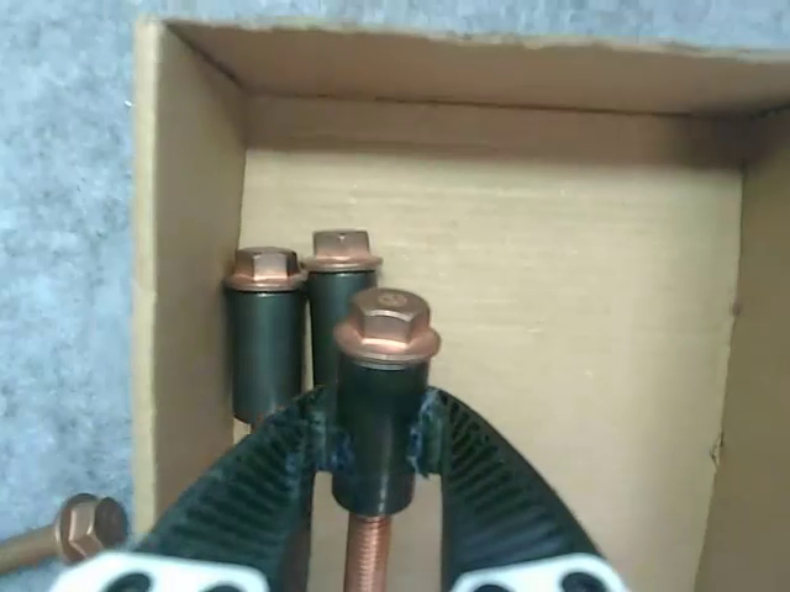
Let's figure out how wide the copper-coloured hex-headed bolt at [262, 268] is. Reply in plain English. 1.1 cm or so.
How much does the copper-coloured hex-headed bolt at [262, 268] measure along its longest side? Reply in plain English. My estimate is 1.7 cm.
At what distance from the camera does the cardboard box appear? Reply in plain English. It's 15.6 cm away.
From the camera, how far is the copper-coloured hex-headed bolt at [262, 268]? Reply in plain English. I'd say 13.7 cm.
